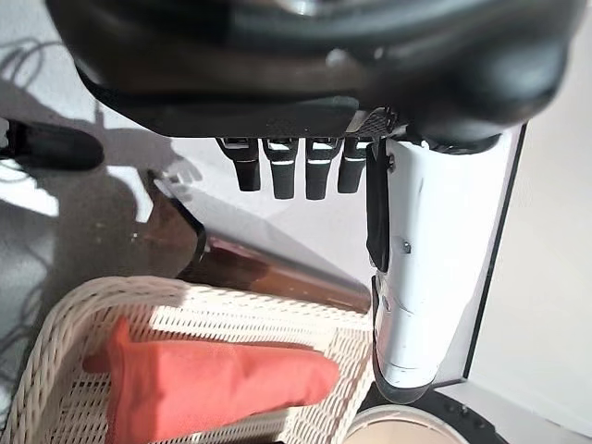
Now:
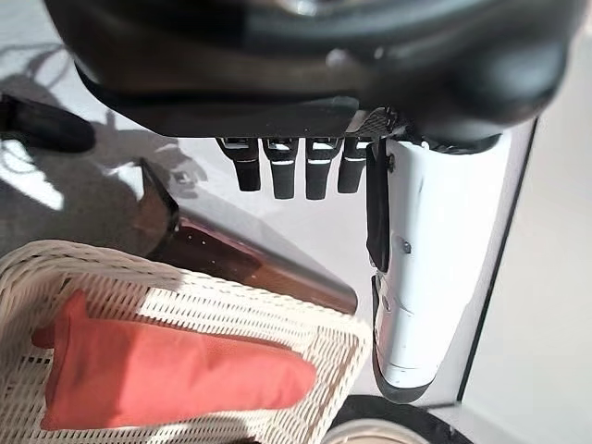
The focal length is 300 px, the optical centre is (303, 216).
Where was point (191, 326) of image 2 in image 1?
[223, 337]
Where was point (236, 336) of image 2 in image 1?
[263, 342]
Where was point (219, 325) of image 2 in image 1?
[247, 333]
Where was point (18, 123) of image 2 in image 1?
[29, 147]
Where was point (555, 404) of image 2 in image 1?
[555, 374]
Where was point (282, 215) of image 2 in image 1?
[287, 214]
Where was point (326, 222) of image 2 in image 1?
[329, 218]
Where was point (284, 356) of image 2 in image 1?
[309, 357]
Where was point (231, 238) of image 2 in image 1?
[253, 252]
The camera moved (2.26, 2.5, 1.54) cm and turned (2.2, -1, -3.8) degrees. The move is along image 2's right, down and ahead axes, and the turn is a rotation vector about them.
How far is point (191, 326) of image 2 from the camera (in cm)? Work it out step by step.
In image 1: (223, 337)
Lens distortion: small
With the camera's turn undone = (223, 337) rotated by (-2.2, 1, 3.8) degrees = (219, 344)
Disparity in x = 219 − 191 = 28 px
Pixels from centre = 219 − 303 = -84 px
Depth = (focal length × move right − pixels from centre × move ahead) / disparity = (300 × 2.26 − (-84) × 1.54) / 28 = (678 − (-129.36)) / 28 = 807.36 / 28 = 28.8 cm
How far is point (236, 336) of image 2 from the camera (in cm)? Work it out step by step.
In image 1: (263, 342)
Lens distortion: small
With the camera's turn undone = (263, 342) rotated by (-2.2, 1, 3.8) degrees = (259, 353)
Disparity in x = 259 − 236 = 23 px
Pixels from centre = 259 − 303 = -44 px
Depth = (focal length × move right − pixels from centre × move ahead) / disparity = (300 × 2.26 − (-44) × 1.54) / 23 = (678 − (-67.76)) / 23 = 745.76 / 23 = 32.4 cm
